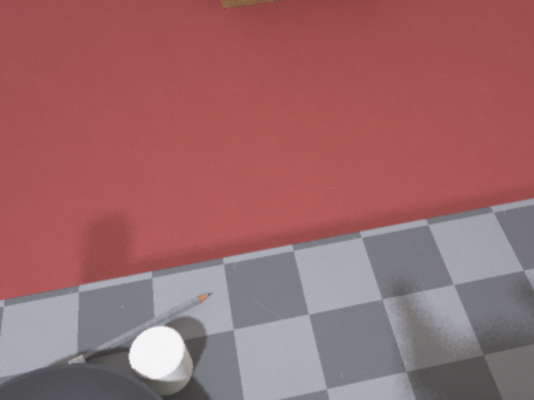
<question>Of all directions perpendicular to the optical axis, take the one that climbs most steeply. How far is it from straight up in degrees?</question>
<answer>53</answer>
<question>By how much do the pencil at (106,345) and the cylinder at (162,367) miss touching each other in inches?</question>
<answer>0.7</answer>
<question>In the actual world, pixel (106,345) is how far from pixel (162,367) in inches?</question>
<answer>2.7</answer>
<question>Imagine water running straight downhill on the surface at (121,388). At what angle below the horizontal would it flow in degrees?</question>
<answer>60</answer>
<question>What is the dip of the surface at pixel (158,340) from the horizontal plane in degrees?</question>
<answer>0</answer>
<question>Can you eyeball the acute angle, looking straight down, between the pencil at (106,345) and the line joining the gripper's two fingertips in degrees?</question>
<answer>30</answer>
